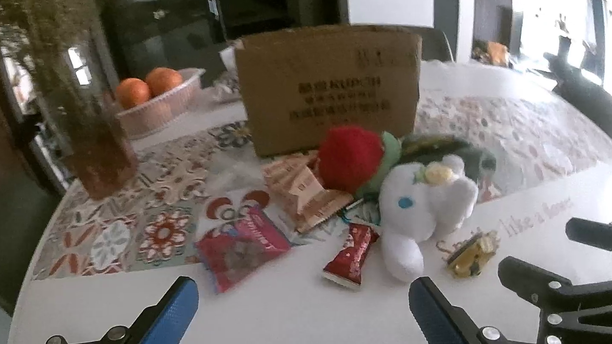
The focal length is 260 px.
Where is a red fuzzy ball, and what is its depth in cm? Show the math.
Position in the image: (352, 151)
Endpoints: (336, 189), (361, 127)
Size in pixels = √((361 - 336)² + (189 - 127)²) = 67 px
Real size ≈ 7.0 cm
Distance from the camera = focal length × real size / size in pixels = 260 × 7.0 / 67 = 27.2 cm
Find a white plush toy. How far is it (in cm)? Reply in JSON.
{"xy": [425, 202], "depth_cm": 20.4}
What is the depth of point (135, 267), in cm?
24.5
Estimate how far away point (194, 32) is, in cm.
123.0
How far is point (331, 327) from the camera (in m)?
0.188
